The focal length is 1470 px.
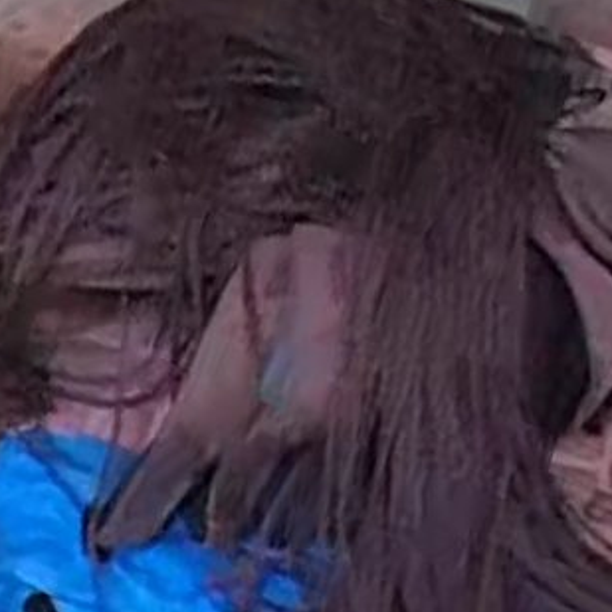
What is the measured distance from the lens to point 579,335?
0.832 meters

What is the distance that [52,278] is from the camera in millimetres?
946

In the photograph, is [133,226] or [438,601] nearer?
[438,601]

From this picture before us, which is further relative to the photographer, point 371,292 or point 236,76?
point 236,76

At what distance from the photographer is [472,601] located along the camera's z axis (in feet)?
2.739

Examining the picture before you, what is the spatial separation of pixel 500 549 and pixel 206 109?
12.96 inches

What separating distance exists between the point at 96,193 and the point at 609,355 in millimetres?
333

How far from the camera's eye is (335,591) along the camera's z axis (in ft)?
2.783

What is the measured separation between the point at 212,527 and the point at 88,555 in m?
0.079

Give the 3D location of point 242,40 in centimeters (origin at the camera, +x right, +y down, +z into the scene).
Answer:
(-4.1, -16.8, 94.4)

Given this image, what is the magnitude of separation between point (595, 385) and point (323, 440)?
0.155 m

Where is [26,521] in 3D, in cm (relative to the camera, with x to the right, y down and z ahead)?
(-17.7, 13.7, 91.6)

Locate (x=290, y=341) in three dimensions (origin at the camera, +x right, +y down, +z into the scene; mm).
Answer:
(-9, 21, 869)

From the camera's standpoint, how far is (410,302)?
33.29 inches

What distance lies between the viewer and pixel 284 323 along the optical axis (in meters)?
0.874

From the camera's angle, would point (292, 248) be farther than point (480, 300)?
Yes

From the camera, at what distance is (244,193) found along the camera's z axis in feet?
3.106

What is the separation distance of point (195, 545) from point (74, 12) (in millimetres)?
542

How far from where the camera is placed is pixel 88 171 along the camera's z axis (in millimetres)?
929

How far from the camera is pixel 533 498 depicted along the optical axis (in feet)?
2.751

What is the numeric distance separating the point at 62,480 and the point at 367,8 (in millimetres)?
366
